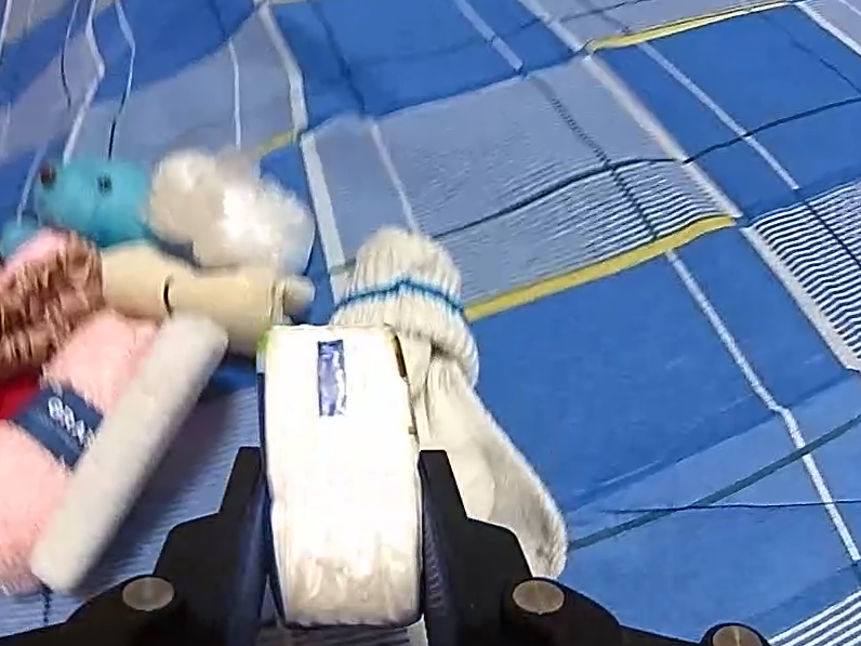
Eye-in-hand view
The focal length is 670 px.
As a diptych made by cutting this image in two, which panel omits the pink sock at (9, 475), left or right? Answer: right
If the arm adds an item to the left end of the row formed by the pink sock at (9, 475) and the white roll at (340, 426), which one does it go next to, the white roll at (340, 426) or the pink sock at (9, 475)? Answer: the pink sock
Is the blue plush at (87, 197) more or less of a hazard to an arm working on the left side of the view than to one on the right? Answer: more
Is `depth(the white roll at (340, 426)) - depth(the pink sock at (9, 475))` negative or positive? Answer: negative
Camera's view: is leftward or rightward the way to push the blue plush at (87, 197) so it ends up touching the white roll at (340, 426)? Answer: rightward
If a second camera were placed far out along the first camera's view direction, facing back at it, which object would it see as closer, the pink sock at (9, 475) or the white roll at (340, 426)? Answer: the pink sock
